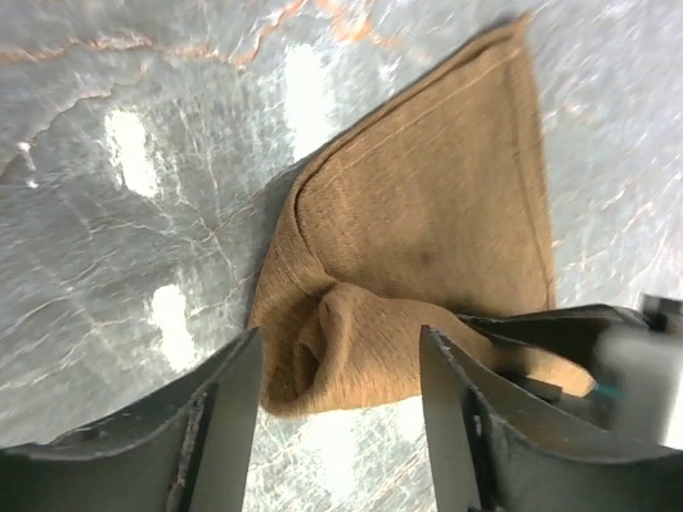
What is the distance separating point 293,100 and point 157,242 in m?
0.07

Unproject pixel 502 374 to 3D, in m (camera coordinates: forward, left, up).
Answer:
(0.247, -0.080, -0.059)

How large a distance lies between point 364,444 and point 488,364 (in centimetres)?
7.7

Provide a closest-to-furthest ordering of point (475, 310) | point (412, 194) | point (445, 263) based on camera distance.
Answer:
point (412, 194) → point (445, 263) → point (475, 310)

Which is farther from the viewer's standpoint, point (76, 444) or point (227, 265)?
point (227, 265)

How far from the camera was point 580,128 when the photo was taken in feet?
1.02

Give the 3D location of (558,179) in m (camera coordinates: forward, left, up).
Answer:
(0.310, -0.134, 0.047)

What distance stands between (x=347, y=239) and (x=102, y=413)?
0.362 feet

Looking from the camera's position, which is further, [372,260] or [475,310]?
[475,310]

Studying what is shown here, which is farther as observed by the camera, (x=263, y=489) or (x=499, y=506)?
(x=263, y=489)

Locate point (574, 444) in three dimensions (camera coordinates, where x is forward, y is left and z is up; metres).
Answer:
(0.066, -0.031, -0.025)

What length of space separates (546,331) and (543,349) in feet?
0.03

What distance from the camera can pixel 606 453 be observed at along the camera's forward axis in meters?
0.06

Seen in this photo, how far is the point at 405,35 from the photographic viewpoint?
0.656 ft

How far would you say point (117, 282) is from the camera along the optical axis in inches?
6.04

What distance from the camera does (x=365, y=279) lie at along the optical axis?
0.729 feet

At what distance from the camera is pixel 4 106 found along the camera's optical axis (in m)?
0.12

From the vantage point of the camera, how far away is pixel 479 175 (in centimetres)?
25.5

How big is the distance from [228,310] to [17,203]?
7.5 centimetres

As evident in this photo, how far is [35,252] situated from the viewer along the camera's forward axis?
5.38 inches

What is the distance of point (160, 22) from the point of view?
14.2 centimetres

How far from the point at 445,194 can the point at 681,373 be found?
12.5 centimetres

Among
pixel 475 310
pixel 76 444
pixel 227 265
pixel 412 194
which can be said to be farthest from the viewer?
pixel 475 310
